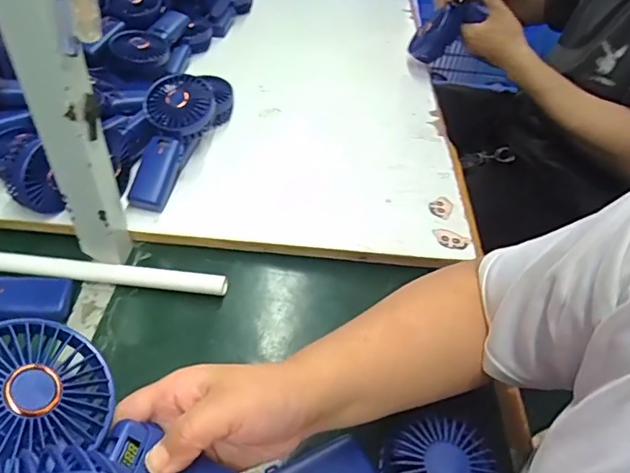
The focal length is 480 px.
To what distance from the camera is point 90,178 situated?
0.414 metres

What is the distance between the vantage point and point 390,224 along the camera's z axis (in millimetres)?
579

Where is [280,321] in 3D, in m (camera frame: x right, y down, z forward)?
(-0.036, 0.086, 0.499)

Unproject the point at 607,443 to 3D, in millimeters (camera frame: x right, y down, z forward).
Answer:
(133, 94, 247)

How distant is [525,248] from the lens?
374mm

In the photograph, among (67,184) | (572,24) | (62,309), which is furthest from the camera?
(572,24)

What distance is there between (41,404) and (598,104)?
77.8 cm

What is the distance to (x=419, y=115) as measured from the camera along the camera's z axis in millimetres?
748

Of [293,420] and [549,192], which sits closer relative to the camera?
[293,420]

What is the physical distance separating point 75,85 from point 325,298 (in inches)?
12.73

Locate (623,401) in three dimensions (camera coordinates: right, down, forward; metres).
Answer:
(0.140, 0.074, 0.245)

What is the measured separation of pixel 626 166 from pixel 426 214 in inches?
13.48

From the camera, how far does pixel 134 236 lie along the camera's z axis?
0.535m

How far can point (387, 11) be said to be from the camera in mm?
1029

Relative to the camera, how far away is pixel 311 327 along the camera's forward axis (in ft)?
1.656

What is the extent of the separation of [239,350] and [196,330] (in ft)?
0.159

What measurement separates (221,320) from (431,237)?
0.834ft

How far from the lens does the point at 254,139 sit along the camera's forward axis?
68.2cm

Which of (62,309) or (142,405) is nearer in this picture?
(142,405)

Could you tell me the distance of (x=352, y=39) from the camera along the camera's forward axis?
902mm

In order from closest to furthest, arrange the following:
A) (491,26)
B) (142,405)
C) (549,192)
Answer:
(142,405) < (491,26) < (549,192)

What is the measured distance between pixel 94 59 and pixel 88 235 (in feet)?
1.173

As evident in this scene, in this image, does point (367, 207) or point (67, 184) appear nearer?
point (67, 184)
